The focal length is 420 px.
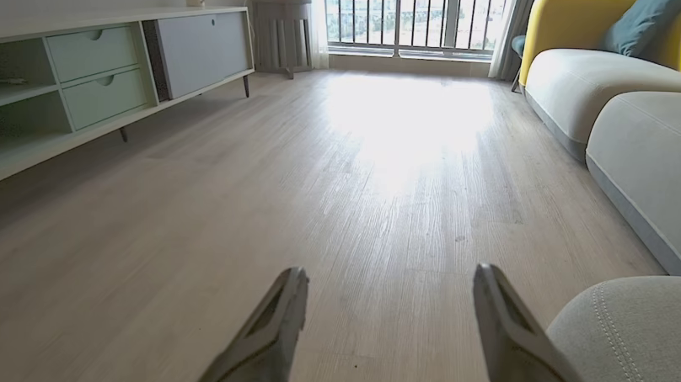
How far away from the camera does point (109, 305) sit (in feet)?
3.14

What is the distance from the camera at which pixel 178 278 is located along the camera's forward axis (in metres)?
1.03

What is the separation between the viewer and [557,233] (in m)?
1.15

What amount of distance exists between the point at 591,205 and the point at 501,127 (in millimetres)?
872

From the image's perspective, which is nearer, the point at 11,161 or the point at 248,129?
the point at 11,161

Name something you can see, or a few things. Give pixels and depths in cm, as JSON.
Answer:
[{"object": "floor", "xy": [408, 118], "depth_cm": 225.3}]

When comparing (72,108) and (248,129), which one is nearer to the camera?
(72,108)

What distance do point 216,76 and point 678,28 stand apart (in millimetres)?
2273

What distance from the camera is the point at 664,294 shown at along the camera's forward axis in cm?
38.1

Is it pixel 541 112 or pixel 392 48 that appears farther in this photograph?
pixel 392 48

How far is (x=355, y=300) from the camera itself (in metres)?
0.93

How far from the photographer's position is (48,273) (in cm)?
107.5

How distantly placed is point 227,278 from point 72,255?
44.3 cm

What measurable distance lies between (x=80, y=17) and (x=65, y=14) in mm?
298

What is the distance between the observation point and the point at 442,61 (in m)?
3.45

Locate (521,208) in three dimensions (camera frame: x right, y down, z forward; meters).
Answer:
(0.591, 0.057, 1.306)

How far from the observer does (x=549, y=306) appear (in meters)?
0.88

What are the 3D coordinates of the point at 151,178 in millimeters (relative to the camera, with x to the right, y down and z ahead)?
(-675, -41, 1579)
